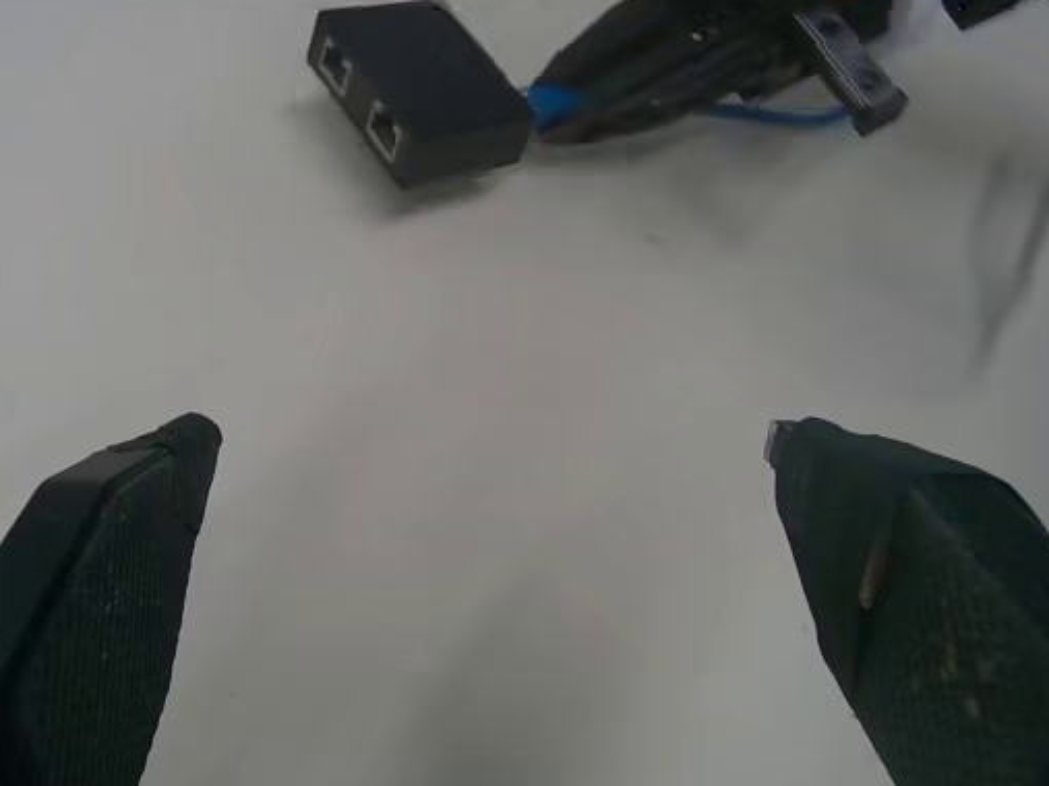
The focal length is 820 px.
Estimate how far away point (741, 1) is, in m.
0.237
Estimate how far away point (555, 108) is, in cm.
25.7
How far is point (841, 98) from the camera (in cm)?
22.6
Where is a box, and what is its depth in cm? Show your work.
Pixel: (418, 83)
Opposite edges: (363, 6), (482, 171)
Apparent size = sqrt((482 - 363)^2 + (171 - 6)^2) = 203 px
Actual size ≈ 6.3 cm
Distance = focal length * actual size / apparent size = 820 * 6.3 / 203 = 25.4 cm
